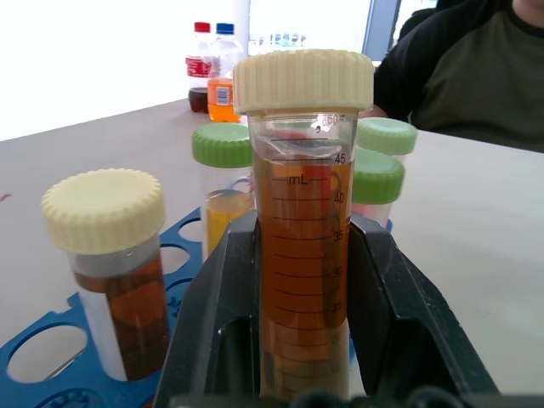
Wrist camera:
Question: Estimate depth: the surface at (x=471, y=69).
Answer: ~74.3 cm

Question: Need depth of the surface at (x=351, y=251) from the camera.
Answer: ~8.4 cm

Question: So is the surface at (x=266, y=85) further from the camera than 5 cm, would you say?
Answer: Yes

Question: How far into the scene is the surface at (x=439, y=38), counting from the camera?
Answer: ~76.2 cm

